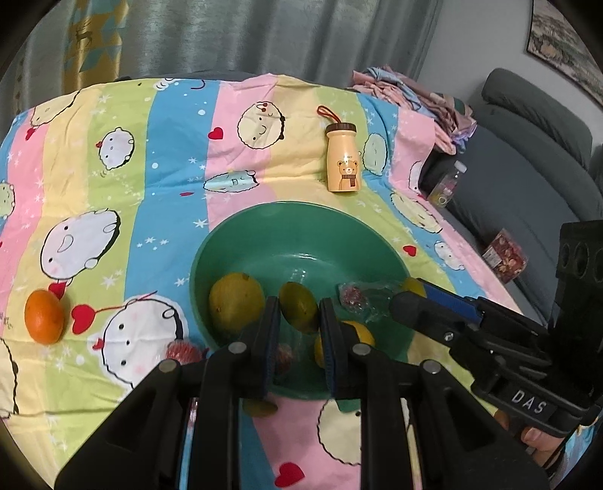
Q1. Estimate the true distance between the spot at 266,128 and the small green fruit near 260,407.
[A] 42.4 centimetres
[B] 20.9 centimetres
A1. [A]

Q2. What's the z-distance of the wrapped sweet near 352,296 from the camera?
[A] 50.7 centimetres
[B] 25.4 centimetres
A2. [B]

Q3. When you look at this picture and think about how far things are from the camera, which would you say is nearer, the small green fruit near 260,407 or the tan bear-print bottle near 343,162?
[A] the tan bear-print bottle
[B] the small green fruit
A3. [B]

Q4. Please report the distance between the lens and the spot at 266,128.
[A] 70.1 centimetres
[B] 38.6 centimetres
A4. [B]

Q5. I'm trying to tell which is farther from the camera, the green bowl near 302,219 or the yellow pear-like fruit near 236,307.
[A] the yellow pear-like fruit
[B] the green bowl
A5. [B]

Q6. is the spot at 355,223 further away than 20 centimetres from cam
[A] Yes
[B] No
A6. [A]

